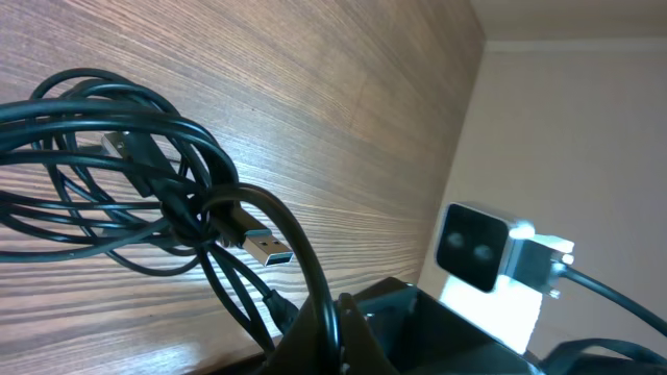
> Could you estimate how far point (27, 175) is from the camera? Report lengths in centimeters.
24.5 cm
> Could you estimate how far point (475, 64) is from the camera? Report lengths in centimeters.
86.5 cm
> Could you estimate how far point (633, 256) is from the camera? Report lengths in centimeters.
66.8 cm
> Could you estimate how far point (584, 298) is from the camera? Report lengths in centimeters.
70.4 cm
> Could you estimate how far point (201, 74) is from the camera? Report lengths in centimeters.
32.6 cm
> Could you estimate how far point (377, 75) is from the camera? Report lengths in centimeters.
54.9 cm
